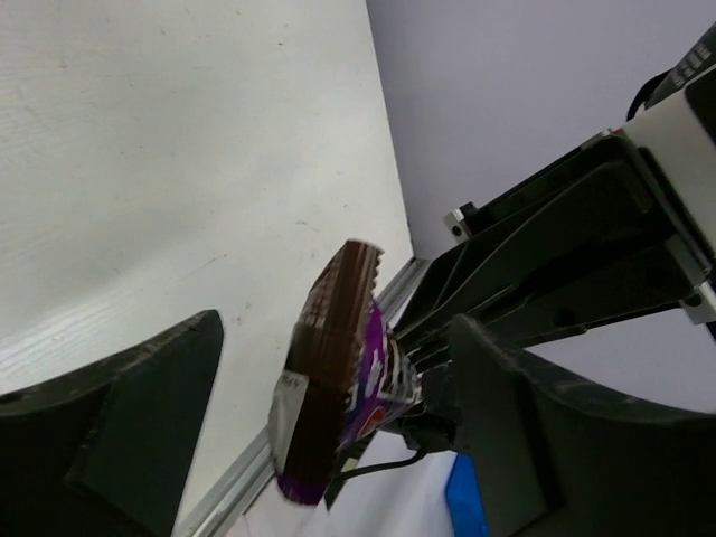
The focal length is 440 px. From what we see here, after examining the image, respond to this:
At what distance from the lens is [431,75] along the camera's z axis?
583mm

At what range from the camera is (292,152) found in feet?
1.35

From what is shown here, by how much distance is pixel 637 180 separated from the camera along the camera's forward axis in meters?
0.15

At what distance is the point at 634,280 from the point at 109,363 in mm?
167

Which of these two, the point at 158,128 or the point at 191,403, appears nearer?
the point at 191,403

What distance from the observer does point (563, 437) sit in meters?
0.06

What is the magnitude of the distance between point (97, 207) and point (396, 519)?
1.937ft

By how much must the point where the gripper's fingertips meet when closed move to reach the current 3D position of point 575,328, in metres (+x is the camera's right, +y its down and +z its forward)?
(0.096, 0.005, 0.025)

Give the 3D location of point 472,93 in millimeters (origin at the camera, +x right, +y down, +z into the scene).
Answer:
(161, -235, 572)

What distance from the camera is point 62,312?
0.24 m

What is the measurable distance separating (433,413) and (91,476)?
0.40 meters

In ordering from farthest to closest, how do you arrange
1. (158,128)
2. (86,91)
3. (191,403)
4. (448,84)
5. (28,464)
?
(448,84), (158,128), (86,91), (191,403), (28,464)

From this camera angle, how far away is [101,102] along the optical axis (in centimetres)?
25.8

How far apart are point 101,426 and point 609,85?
602 millimetres

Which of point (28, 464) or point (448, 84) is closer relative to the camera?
point (28, 464)

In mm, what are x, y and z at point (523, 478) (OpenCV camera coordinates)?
(30, 36, 76)

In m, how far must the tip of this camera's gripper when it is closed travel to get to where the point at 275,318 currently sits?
0.26

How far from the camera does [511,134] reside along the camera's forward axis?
22.65 inches

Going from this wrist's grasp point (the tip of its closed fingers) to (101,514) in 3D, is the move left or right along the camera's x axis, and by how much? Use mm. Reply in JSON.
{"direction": "left", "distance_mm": 37}

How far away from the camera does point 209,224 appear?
1.085ft

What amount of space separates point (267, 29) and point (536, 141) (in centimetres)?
36.7

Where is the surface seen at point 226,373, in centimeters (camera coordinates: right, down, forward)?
(-9.7, 7.9, 34.6)

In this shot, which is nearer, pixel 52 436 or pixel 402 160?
pixel 52 436

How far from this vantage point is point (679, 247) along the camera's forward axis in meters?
0.15

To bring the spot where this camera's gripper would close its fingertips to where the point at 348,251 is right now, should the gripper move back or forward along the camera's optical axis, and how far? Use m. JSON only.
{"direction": "back", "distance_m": 0.037}

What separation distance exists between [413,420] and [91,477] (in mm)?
407

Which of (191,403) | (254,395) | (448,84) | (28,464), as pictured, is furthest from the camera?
(448,84)
